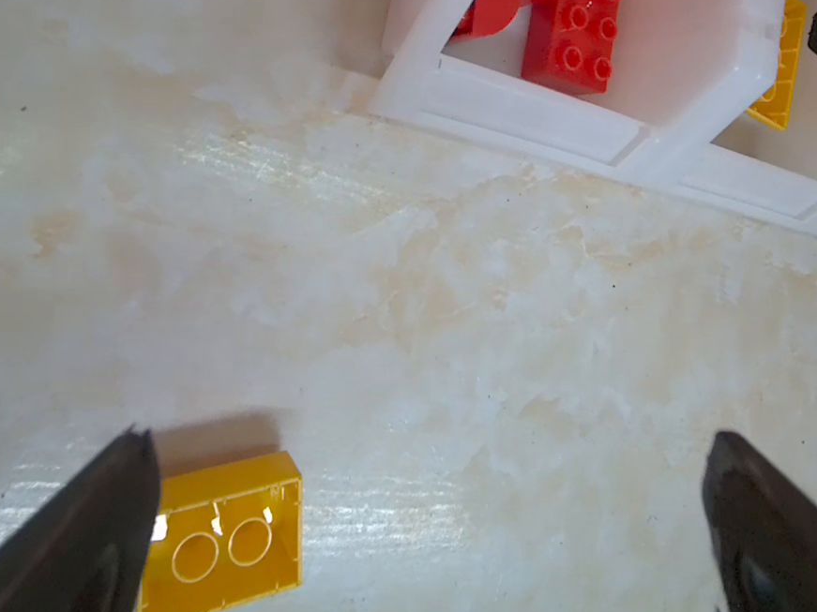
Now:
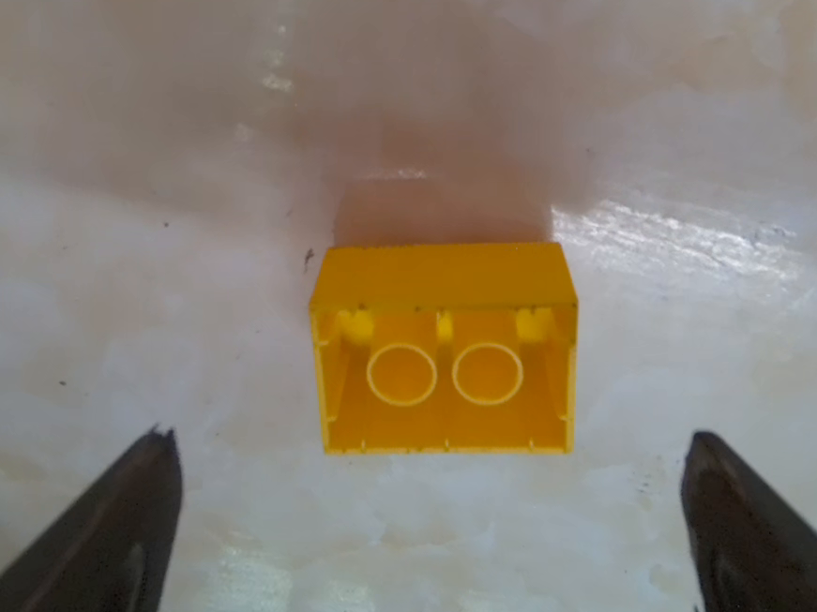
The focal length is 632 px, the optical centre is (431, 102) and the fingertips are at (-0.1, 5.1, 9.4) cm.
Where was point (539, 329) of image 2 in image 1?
[280, 502]
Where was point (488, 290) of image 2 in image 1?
[249, 481]
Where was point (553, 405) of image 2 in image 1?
[290, 552]
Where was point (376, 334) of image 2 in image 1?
[179, 530]
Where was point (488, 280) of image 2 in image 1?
[248, 474]
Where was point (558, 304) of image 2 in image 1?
[291, 483]
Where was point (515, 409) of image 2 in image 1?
[266, 563]
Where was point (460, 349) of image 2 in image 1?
[233, 527]
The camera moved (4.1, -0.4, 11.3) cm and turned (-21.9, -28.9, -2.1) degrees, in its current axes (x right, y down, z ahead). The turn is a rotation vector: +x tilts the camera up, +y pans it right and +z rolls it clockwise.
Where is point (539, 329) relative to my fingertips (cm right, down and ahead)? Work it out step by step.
Same point in image 1: (280, 502)
Lens distortion: small, but non-square pixels can throw off triangulation
Depth ≈ 11.3 cm
Right of the camera ≈ 1.9 cm
Down from the camera ≈ 3.8 cm
From the fingertips = (right, down, depth) - fingertips = (1.9, 3.8, 11.3) - (-0.1, 5.1, 9.4) = (2.0, -1.3, 1.9) cm
Is that point where the fingertips would close? no
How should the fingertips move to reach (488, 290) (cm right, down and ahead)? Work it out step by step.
Same point in image 1: (249, 481)
Lens distortion: small, but non-square pixels can throw off triangulation
Depth ≈ 11.5 cm
Right of the camera ≈ 1.0 cm
Down from the camera ≈ 3.2 cm
From the fingertips = (right, down, depth) - fingertips = (1.0, 3.2, 11.5) - (-0.1, 5.1, 9.4) = (1.1, -1.9, 2.1) cm
Is that point where the fingertips would close? no
